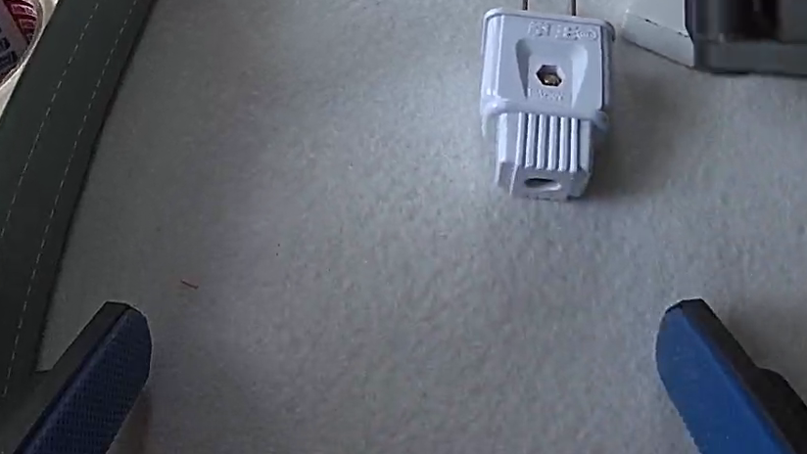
1. Determine whether the white two-pin plug seen at [544, 64] is wider than 1.6 cm.
A) Yes B) No
A
2. Please tell me the depth of the white two-pin plug seen at [544, 64] as seen from the camera.
A) 13.3 cm B) 7.2 cm
A
